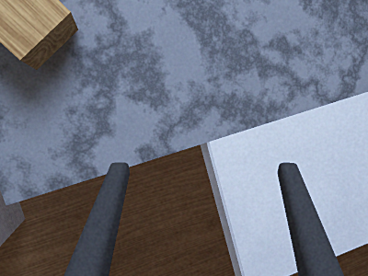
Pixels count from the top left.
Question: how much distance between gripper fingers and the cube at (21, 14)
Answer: 149 mm

